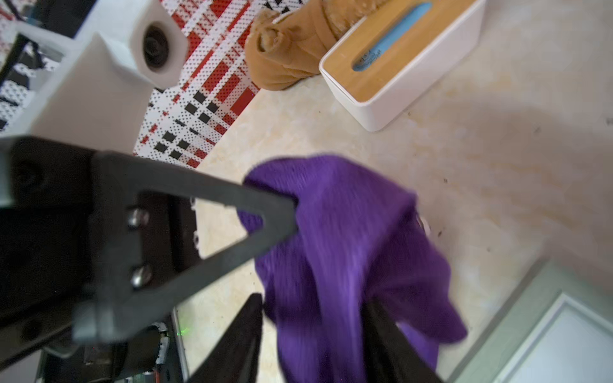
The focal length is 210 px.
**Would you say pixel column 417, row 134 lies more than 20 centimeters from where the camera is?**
yes

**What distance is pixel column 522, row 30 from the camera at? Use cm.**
25.9

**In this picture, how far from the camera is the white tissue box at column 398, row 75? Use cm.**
25.2

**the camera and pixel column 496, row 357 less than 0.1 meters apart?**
no

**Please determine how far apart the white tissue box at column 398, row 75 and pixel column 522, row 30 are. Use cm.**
16.3

